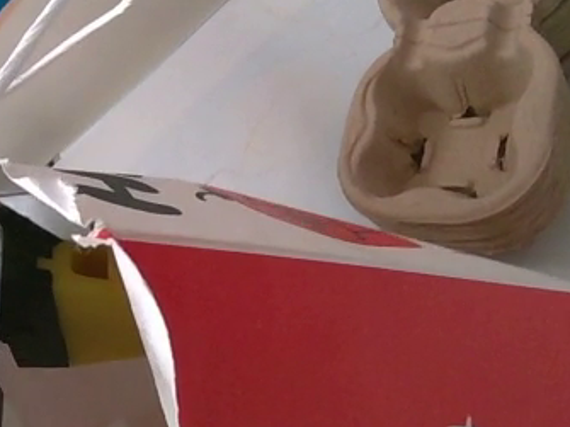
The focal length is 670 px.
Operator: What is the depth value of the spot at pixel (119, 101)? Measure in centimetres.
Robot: 71.8 centimetres.
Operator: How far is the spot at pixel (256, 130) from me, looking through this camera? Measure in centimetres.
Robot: 57.3 centimetres.
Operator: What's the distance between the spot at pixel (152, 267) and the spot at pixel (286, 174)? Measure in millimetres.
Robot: 424 millimetres.
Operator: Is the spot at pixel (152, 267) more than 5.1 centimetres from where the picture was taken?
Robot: Yes.
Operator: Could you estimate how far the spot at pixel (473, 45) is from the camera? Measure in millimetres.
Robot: 364 millimetres.
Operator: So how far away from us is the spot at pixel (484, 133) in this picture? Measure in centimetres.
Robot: 38.4 centimetres.
